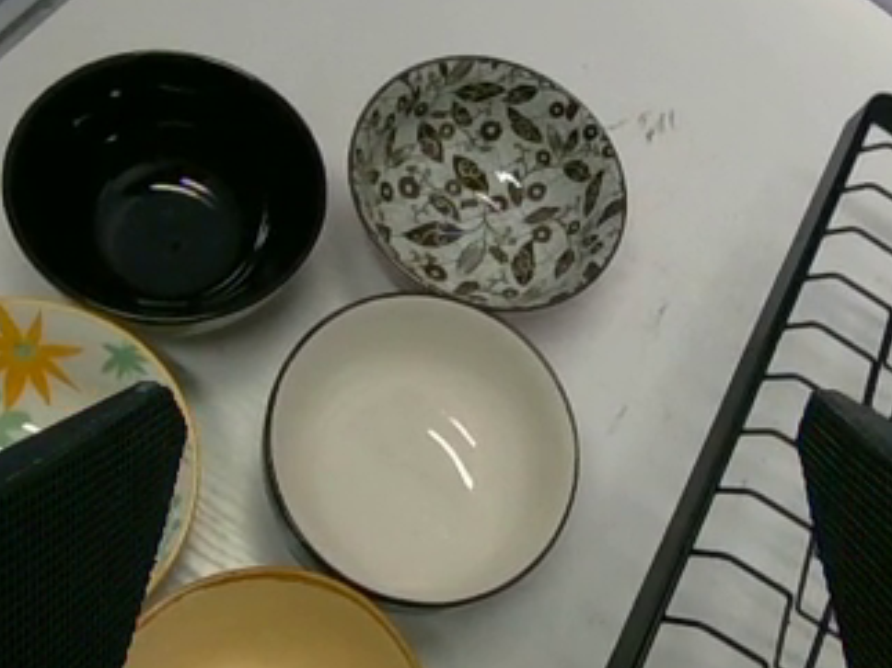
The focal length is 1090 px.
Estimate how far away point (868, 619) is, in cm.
12.0
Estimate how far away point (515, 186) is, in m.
0.49
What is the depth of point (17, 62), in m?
0.46
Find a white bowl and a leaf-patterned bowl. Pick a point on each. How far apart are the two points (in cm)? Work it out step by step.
White bowl: at (418, 437), depth ~ 43.1 cm
Leaf-patterned bowl: at (487, 183), depth ~ 49.4 cm
Offset in the image plane ~ 10.9 cm
Depth offset = 49.4 - 43.1 = 6.3 cm
Distance = sqrt(offset in the image plane**2 + depth offset**2) = sqrt(10.9**2 + 6.3**2) = 12.6 cm
